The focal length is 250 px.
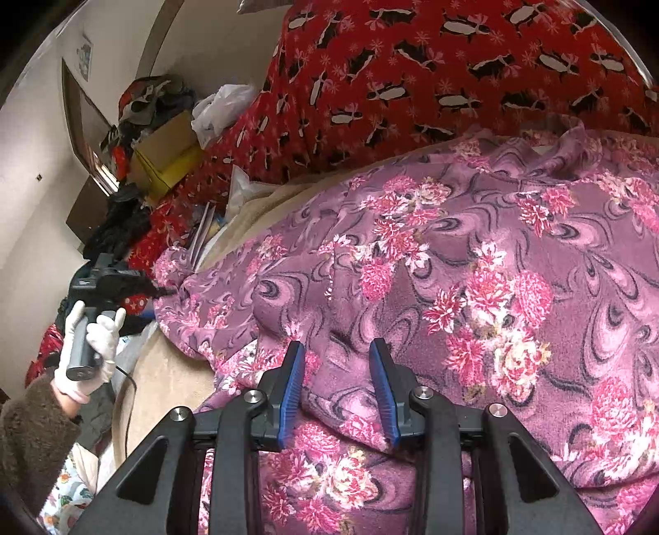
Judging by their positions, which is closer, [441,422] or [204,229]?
[441,422]

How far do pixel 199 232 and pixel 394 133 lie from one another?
465mm

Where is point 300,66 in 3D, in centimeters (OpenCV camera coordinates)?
(-4.2, -27.3, 23.3)

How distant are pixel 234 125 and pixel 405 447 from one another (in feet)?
1.71

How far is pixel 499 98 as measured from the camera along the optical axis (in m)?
0.16

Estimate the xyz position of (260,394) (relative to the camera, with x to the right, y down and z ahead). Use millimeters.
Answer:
(-24, 38, 76)

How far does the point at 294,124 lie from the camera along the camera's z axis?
314 millimetres

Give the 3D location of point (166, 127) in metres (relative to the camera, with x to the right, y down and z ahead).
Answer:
(-0.486, -0.448, 0.515)

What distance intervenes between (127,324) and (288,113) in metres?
0.41

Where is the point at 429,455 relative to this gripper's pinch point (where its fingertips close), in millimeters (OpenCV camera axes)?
(24, 10, -78)

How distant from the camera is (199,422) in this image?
0.212 feet

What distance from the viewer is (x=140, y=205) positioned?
23.28 inches

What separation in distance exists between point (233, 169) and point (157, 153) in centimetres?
33.8

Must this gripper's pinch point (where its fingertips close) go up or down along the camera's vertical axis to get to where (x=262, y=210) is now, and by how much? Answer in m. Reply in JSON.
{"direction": "up", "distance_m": 0.148}

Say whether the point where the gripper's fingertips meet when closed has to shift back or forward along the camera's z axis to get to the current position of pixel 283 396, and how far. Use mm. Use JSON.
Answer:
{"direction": "back", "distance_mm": 49}

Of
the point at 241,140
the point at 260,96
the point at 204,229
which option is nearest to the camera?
the point at 260,96

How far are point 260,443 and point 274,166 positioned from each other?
0.42m

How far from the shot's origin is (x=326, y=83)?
242 millimetres

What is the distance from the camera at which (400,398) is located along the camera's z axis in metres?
0.08

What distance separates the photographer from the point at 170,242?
60.6cm

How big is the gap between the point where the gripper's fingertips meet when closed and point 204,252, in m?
0.45

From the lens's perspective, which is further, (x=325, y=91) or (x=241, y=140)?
(x=241, y=140)

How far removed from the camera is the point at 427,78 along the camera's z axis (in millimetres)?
186

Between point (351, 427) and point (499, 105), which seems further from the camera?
point (499, 105)

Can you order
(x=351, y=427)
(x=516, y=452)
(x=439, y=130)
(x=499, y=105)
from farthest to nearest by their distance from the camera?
(x=439, y=130), (x=499, y=105), (x=351, y=427), (x=516, y=452)

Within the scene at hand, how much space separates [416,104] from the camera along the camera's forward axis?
218 millimetres

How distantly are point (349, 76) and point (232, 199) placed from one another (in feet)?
1.14
